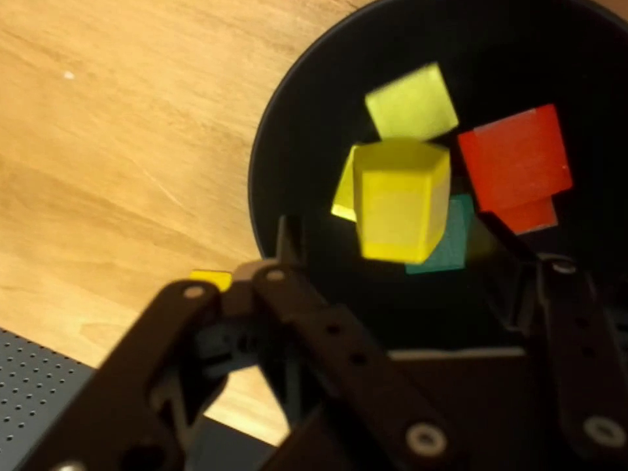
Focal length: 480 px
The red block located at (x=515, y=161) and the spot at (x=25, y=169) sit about 30.3cm from each other.
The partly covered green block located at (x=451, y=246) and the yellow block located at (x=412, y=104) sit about 7.4cm from each other.
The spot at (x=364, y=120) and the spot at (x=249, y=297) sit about 14.8cm from each other.
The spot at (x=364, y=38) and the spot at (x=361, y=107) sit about 3.9cm from each other.
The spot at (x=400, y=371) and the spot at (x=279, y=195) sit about 15.3cm from each other.
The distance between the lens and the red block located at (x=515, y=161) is 21.3cm.
